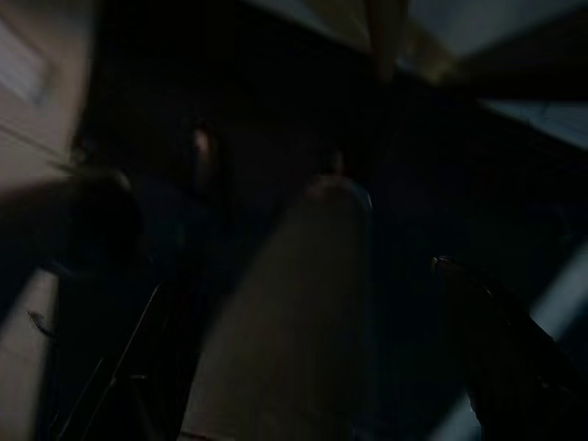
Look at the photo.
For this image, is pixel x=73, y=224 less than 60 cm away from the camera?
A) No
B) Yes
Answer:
B
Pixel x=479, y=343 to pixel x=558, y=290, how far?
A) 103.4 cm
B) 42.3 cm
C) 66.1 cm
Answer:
C
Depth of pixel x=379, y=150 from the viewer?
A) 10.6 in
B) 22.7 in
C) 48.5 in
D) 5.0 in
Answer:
B
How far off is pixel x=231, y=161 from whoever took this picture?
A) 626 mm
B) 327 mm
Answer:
A
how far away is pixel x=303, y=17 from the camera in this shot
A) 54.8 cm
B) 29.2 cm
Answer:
A
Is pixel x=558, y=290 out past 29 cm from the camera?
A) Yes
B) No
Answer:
A
